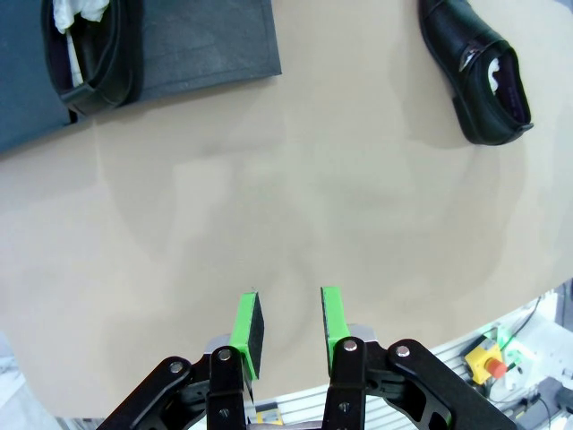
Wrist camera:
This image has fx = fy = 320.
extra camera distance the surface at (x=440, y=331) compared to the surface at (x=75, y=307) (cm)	9
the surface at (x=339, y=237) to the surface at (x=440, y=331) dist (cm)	23
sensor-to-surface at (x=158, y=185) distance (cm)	35
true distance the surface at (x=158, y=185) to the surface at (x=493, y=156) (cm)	47
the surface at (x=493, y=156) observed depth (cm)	42
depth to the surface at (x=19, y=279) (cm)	33
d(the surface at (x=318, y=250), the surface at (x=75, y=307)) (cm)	33
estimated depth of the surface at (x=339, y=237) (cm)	39
